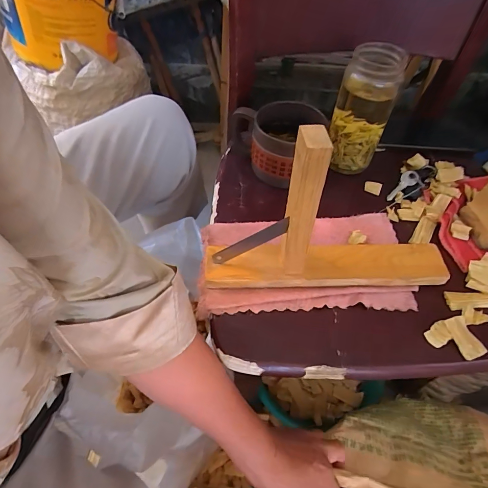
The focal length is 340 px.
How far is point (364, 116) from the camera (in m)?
0.413
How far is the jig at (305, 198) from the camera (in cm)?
31.8
